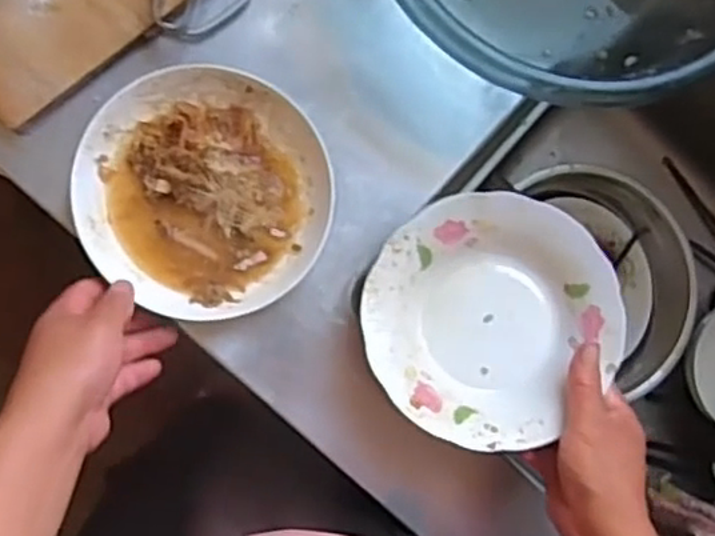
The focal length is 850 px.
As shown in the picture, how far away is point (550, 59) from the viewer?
64.9 centimetres

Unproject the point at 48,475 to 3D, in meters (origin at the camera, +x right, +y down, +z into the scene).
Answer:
(-0.164, 0.111, 0.458)

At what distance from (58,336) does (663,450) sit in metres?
0.657

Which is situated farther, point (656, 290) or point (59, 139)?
point (656, 290)

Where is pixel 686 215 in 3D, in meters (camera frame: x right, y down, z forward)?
(0.362, -0.058, 0.916)

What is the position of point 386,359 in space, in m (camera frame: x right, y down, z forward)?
(0.020, 0.062, 0.574)

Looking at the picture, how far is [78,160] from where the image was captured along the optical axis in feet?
1.889

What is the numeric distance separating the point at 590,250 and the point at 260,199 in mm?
234

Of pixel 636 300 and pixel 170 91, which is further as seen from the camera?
pixel 636 300

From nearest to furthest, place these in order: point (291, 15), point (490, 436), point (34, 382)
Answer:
1. point (34, 382)
2. point (490, 436)
3. point (291, 15)

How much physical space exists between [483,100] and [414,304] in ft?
0.569

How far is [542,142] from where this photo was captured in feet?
2.873

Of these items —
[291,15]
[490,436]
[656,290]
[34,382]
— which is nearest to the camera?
[34,382]

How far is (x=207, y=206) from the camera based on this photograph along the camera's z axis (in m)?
0.592

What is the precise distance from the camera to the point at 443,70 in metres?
0.643

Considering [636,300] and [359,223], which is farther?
[636,300]

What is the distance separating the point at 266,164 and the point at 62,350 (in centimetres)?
19.8

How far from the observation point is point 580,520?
51.5cm

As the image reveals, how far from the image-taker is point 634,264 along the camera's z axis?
86.3cm

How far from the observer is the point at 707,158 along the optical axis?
35.21 inches

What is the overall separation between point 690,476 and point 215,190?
23.20 inches

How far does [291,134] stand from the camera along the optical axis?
1.999ft

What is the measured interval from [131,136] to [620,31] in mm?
374
